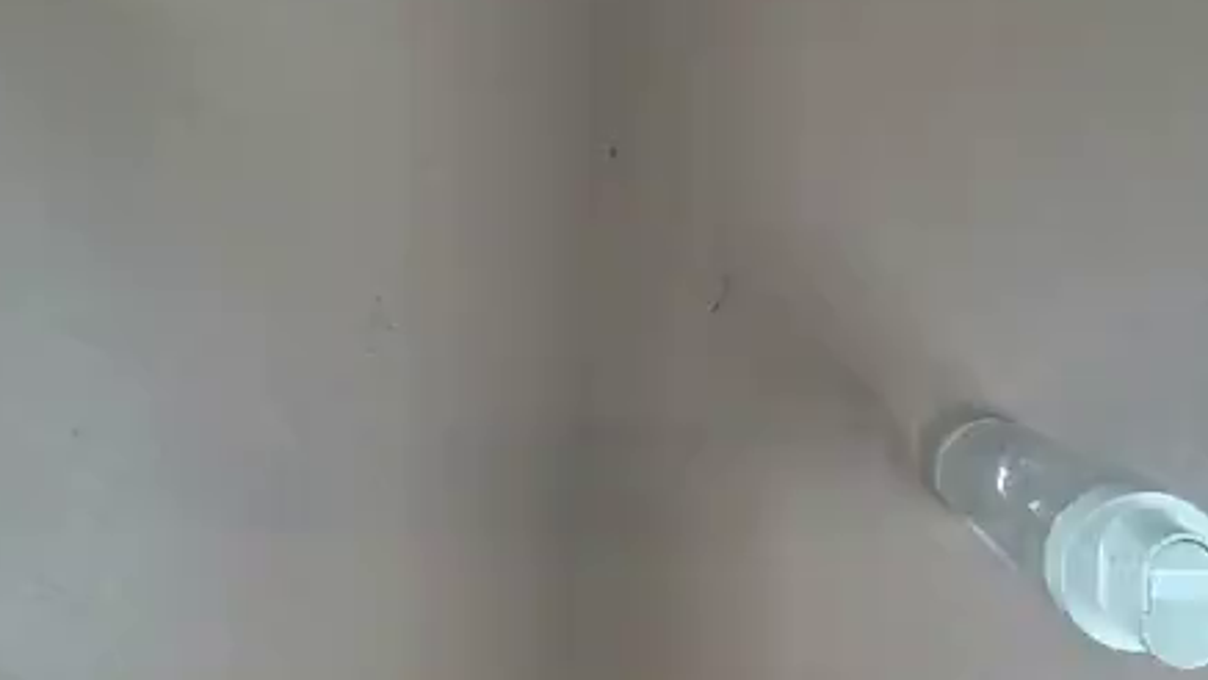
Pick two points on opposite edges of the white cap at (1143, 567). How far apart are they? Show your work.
True size ≈ 5.8 cm
Edges: (1120, 647), (1165, 496)
Size in the image = sqrt((1165 - 1120)^2 + (647 - 496)^2) = 158 px
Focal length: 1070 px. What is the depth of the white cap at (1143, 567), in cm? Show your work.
Distance from the camera = focal length * true size / size in the image = 1070 * 5.8 / 158 = 39.3 cm
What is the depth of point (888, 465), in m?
0.604
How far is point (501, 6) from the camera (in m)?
0.574
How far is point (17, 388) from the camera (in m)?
0.616
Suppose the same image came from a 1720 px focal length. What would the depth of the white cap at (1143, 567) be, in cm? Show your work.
Distance from the camera = focal length * true size / size in the image = 1720 * 5.8 / 158 = 63.1 cm
